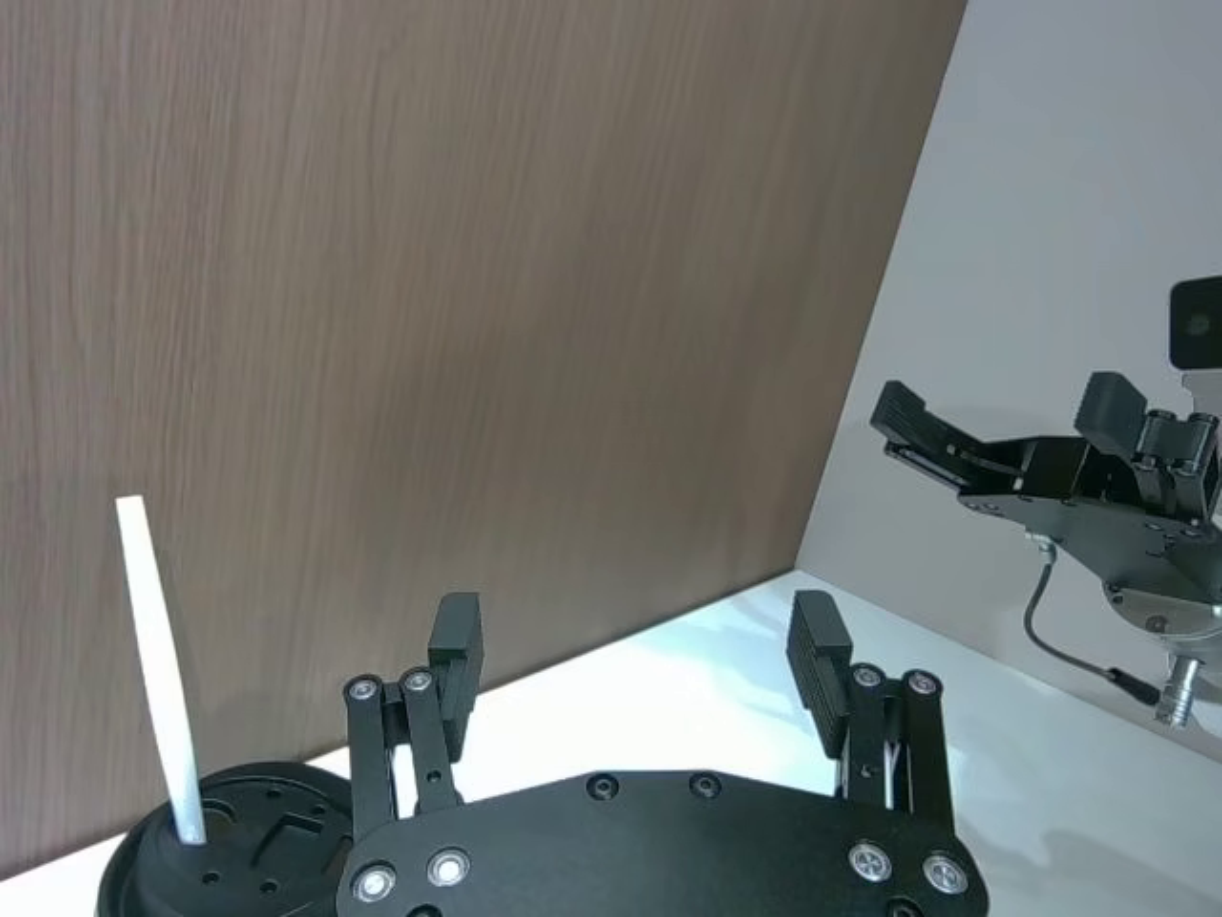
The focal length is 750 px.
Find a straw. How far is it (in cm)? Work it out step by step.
Location: (155, 671)
Opposite edges: (130, 497), (192, 843)
Size in pixels = sqrt((192 - 130)^2 + (843 - 497)^2) = 352 px
Actual size ≈ 11.1 cm
Distance from the camera = focal length * actual size / size in pixels = 750 * 11.1 / 352 = 23.7 cm
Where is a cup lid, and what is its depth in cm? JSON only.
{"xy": [220, 870], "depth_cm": 22.9}
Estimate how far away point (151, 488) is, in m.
0.314
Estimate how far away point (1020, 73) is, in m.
0.753
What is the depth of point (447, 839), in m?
0.099
